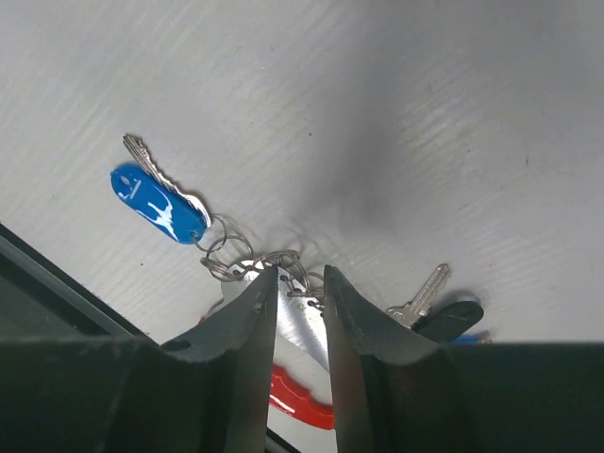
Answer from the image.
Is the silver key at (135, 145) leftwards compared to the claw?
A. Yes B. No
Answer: A. Yes
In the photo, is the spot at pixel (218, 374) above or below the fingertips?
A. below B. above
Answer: A. below
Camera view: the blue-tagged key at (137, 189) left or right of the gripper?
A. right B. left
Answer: B. left
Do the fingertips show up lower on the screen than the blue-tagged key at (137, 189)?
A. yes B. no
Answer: A. yes
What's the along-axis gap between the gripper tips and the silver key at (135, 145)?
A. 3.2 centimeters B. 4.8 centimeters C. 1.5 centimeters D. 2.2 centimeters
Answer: B. 4.8 centimeters
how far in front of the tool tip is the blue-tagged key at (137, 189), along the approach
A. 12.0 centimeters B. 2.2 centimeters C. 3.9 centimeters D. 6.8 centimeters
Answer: C. 3.9 centimeters
